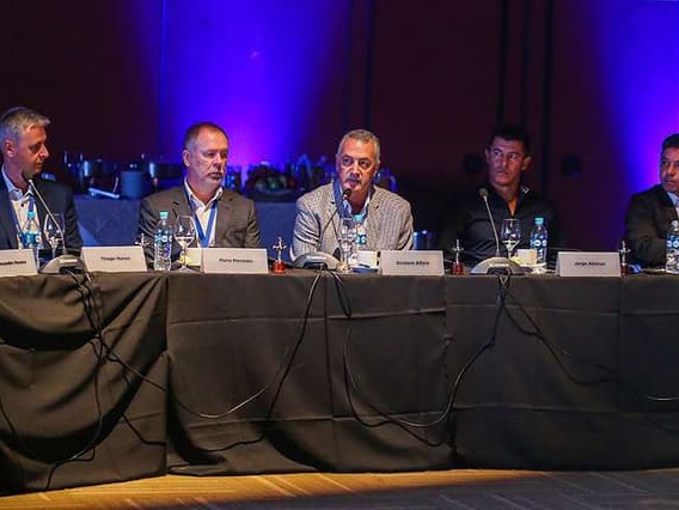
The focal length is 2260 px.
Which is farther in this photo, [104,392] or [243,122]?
[243,122]

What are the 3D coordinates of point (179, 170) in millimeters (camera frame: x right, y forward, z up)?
(-822, 11656, 434)

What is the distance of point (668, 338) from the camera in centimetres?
766

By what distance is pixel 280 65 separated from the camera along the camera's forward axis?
1328 centimetres

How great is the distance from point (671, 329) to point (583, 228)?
6195 millimetres

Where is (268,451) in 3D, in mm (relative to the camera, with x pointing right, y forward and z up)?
(-230, 7325, -637)

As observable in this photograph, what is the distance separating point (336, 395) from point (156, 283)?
765mm

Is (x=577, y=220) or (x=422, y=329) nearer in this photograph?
(x=422, y=329)

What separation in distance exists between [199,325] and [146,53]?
590cm

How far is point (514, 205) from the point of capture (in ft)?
30.6

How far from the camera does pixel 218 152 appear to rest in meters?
8.40

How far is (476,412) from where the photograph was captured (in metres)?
7.55

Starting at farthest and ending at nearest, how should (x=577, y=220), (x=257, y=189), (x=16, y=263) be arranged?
(x=577, y=220) > (x=257, y=189) > (x=16, y=263)

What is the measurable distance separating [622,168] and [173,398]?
7015 millimetres

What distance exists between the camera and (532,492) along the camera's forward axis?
7.11 metres

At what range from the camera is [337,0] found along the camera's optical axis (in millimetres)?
13436

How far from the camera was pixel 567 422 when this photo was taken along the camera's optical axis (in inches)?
299

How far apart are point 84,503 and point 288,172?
5683mm

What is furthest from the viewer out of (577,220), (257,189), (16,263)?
(577,220)

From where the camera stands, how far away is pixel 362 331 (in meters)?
7.36

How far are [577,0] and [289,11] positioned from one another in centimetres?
176

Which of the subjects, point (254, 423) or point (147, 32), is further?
point (147, 32)

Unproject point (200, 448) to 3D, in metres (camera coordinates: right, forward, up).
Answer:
(-0.44, 7.16, -0.61)
